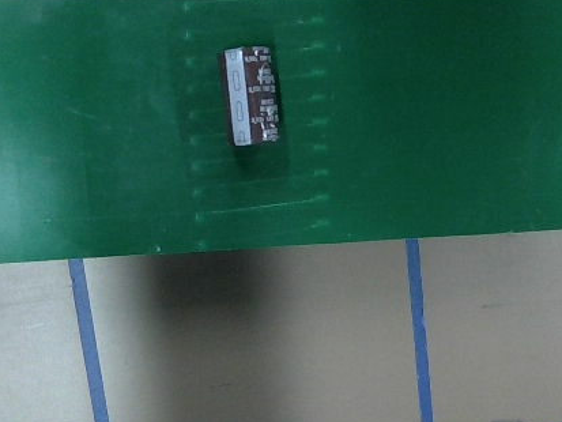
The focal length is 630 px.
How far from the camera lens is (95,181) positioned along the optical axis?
350 millimetres

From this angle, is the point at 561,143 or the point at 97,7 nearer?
the point at 97,7

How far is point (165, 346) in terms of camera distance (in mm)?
448

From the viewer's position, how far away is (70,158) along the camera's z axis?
0.346 metres

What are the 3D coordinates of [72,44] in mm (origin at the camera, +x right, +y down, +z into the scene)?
(-115, -92, 340)

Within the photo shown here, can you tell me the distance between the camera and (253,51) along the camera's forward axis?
356 millimetres

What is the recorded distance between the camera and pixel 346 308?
0.470 meters

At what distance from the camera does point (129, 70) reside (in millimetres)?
348

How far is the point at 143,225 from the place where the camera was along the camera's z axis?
35.8 cm

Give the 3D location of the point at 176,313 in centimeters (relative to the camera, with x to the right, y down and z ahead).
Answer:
(-7.5, 7.3, 44.6)

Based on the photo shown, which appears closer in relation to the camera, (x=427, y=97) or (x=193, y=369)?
(x=427, y=97)

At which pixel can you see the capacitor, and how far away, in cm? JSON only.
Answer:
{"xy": [251, 97], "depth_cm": 35.7}

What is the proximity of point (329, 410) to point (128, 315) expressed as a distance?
168 millimetres

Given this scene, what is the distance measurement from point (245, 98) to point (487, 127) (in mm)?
154

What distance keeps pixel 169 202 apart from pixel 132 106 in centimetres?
5.8

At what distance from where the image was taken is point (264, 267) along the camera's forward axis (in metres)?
0.455

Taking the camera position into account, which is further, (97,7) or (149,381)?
(149,381)

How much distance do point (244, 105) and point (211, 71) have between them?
0.090ft
